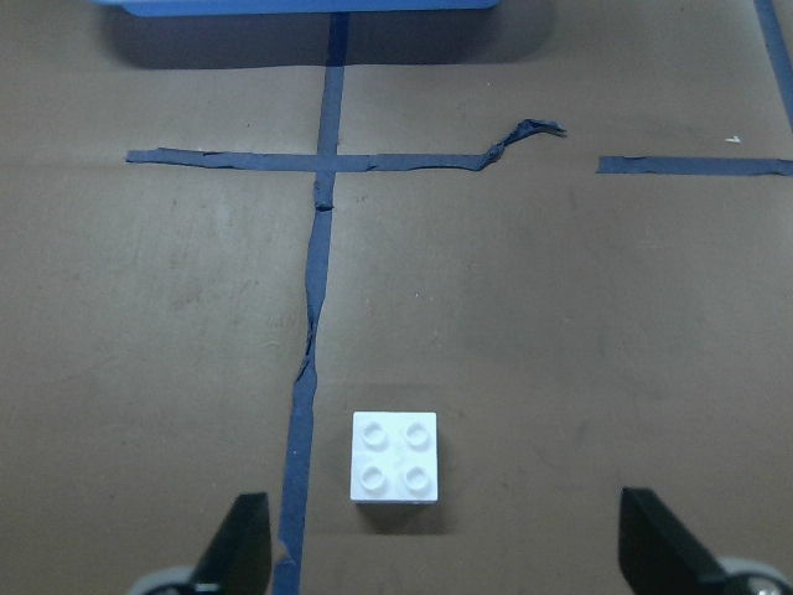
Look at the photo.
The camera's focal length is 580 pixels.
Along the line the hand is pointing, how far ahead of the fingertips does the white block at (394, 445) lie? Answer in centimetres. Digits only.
5.4
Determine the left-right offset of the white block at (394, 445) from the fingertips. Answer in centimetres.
left 1.4
